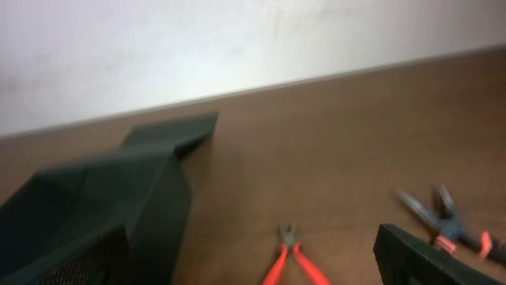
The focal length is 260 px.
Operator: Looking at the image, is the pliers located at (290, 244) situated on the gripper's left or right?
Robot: right
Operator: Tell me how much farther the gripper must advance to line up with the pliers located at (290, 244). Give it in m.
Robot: 0.128m
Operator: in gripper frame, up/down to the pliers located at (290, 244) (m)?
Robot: down: 0.138m
